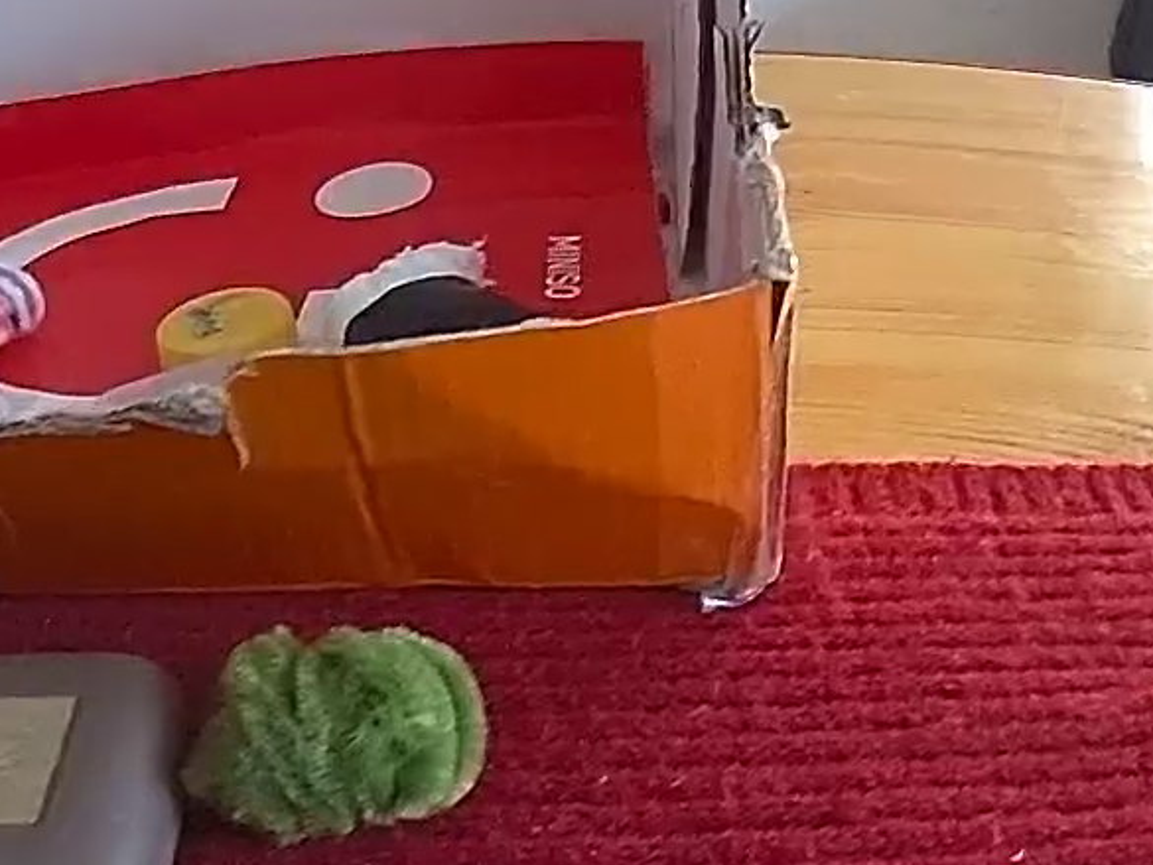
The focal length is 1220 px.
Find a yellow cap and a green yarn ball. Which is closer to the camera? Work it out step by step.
Yellow cap: at (221, 322), depth ≈ 24.4 cm
Green yarn ball: at (353, 731), depth ≈ 14.8 cm
Compare the depths: 14.8 < 24.4
Closer to the camera: green yarn ball
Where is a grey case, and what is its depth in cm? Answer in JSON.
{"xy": [2, 785], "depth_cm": 15.0}
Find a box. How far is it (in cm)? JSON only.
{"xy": [2, 10], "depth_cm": 31.5}
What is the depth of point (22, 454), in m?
0.160
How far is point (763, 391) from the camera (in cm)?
16.5
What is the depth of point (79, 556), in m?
0.186
